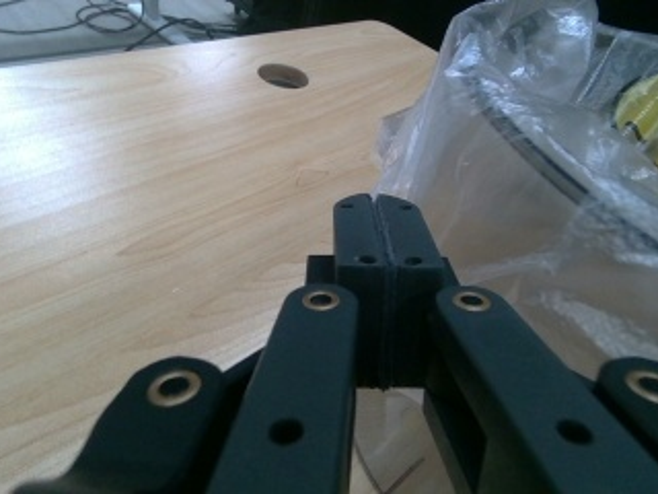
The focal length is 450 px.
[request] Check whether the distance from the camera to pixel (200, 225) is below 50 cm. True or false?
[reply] true
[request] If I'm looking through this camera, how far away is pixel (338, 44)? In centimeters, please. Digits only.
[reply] 51.6
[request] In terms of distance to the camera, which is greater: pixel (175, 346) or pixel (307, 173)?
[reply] pixel (307, 173)
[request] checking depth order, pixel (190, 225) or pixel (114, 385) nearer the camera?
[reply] pixel (114, 385)
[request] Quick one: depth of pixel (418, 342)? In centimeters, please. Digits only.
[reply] 9.0
